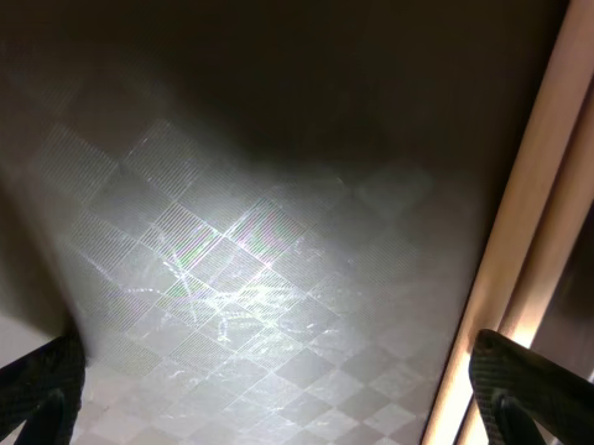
> Shift needed to aim at the chopsticks @ (536, 211), excluding any forward motion? [mm]
Right: 57 mm / up: 37 mm.
> how far is the chopsticks @ (536, 211) in front of gripper along the direction its pointing
[mm]
7 mm.
